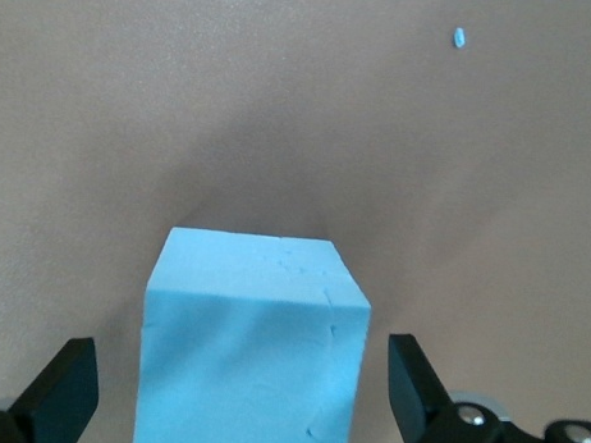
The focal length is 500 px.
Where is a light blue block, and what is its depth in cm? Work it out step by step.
Position in the image: (256, 322)
Edges: (142, 347), (358, 366)
Apparent size = √((358 - 142)² + (366 - 347)²) = 217 px
True size ≈ 5.8 cm
Distance from the camera = focal length · true size / apparent size = 500 · 5.8 / 217 = 13.4 cm
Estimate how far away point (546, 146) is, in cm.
19.1
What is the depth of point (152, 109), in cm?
17.8
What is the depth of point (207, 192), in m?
0.184
